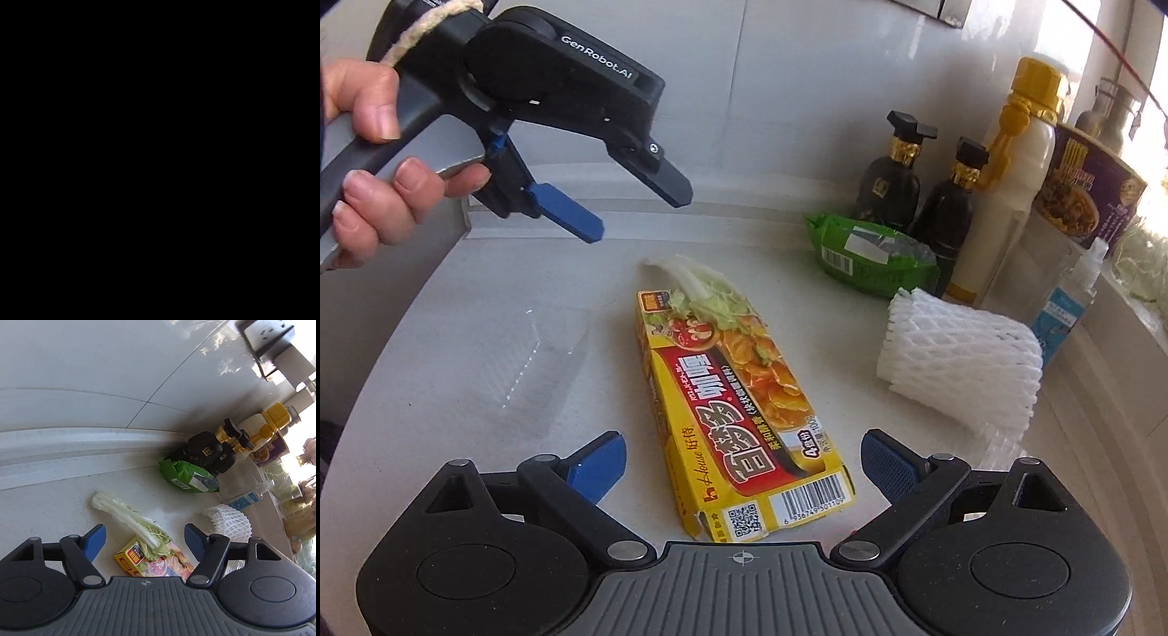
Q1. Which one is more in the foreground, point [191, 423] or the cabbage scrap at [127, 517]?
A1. the cabbage scrap at [127, 517]

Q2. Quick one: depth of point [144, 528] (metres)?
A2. about 0.205 m

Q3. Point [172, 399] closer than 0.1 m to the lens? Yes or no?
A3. no

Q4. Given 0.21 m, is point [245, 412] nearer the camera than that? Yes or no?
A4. no

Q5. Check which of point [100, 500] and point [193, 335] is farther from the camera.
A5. point [100, 500]

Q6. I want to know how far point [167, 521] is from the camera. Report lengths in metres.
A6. about 0.281 m

